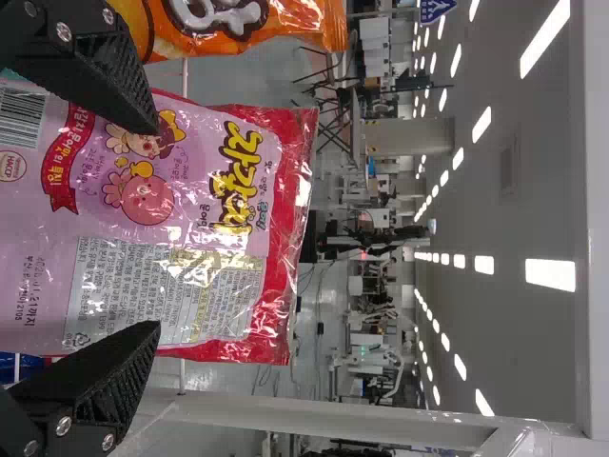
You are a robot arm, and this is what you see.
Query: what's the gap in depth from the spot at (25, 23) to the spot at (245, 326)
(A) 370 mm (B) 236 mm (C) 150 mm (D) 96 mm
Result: C
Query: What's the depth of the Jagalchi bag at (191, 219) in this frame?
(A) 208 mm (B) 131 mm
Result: A
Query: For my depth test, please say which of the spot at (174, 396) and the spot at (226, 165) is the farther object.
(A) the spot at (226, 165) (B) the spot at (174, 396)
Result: B
